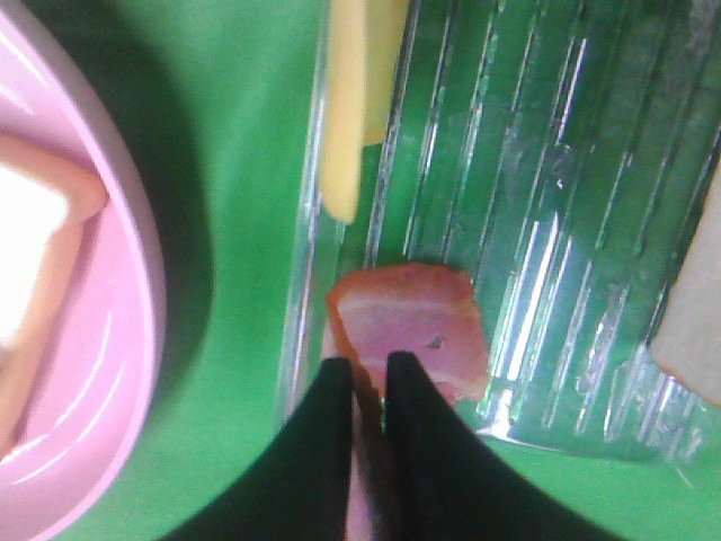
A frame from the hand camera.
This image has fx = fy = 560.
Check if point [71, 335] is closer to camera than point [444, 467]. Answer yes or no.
no

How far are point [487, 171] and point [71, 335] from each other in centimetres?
14.0cm

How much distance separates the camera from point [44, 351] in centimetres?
18.0cm

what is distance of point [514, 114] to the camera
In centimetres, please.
16.0cm

